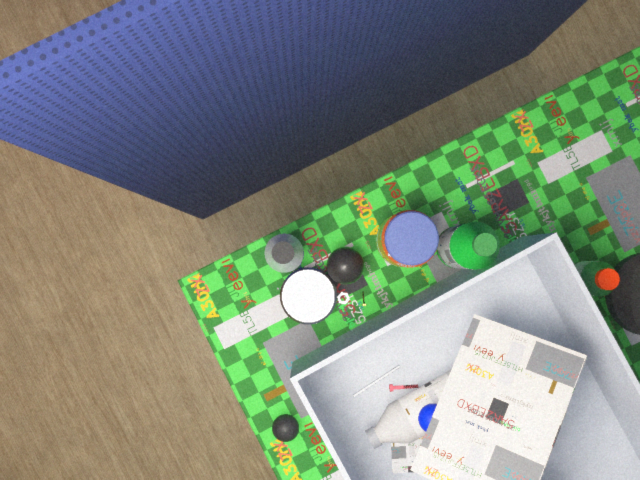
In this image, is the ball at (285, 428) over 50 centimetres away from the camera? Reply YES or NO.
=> YES
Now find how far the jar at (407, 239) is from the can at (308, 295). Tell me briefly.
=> Close to 17.7 centimetres.
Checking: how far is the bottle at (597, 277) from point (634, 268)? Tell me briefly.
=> 10.8 centimetres or so.
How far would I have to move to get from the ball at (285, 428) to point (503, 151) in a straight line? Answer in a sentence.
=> That's roughly 53.4 centimetres.
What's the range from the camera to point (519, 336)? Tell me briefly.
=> About 107.1 centimetres.
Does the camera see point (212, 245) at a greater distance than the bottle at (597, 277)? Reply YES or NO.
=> YES
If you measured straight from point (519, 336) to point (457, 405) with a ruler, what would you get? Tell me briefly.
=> Around 12.7 centimetres, point to point.
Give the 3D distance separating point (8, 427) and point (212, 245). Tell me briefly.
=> Around 72.7 centimetres.
